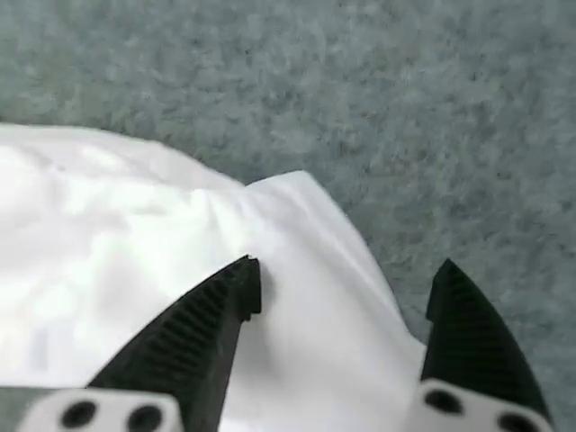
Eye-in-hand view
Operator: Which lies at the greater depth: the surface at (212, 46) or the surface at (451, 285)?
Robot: the surface at (212, 46)
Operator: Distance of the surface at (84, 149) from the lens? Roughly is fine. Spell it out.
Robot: sixteen centimetres
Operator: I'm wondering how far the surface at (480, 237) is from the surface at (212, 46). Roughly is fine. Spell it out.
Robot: fourteen centimetres
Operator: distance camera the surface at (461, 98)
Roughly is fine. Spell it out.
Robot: seventeen centimetres
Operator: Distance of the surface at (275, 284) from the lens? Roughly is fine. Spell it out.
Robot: fifteen centimetres
